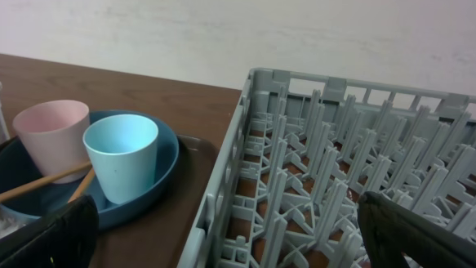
The straight-line distance between the gripper tips and the brown tray @ [144, 243] is 8.3 inches.
